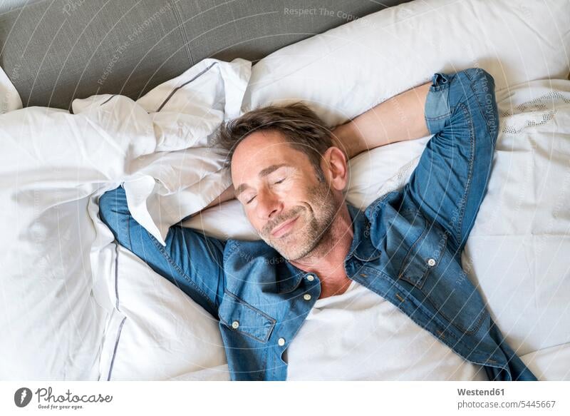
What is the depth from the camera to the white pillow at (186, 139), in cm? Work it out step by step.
Edges: (199, 63), (163, 243)
Physical span across the line of sight ≈ 32.7 cm
Span in the image = √((199 - 163)² + (243 - 63)²) = 184 px
Focal length ≈ 530 px
Depth = focal length · physical span / span in the image = 530 · 32.7 / 184 = 94.2 cm
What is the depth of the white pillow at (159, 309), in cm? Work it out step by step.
Edges: (119, 245), (119, 381)
Physical span across the line of sight ≈ 22.5 cm
Span in the image = 381 - 245 = 136 px
Depth = focal length · physical span / span in the image = 530 · 22.5 / 136 = 87.7 cm
